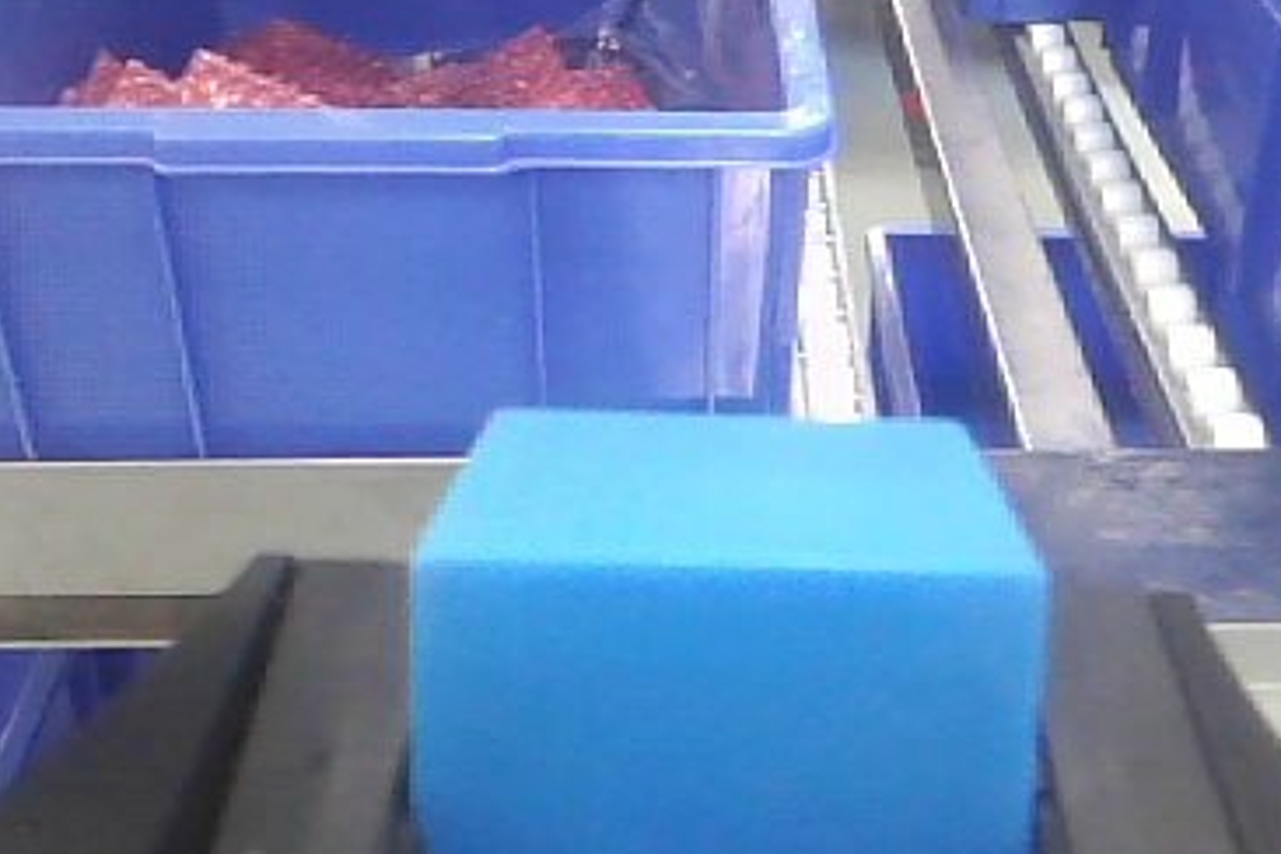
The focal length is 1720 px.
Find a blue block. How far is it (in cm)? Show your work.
Pixel: (726, 656)
Endpoints: (414, 771), (1034, 771)
Size in the image = 1034 - 414 = 620 px
Physical size ~ 3.3 cm
Distance from the camera = focal length * physical size / size in the image = 1720 * 3.3 / 620 = 9.2 cm
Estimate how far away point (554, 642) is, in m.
0.09
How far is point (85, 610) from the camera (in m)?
0.72
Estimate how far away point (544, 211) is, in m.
0.62
